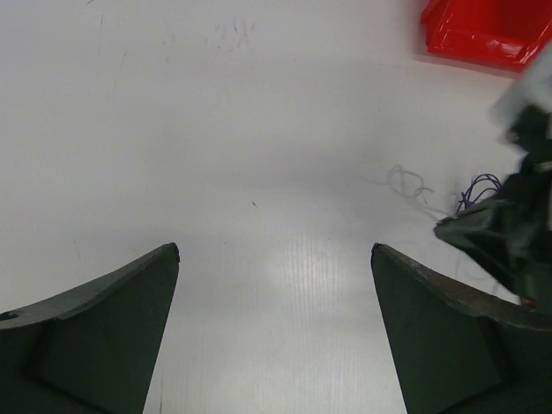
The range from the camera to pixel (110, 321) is 89 mm.
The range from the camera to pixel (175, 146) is 365 mm.
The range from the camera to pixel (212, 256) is 354 mm.
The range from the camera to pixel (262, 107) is 381 mm.
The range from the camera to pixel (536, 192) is 176 mm.
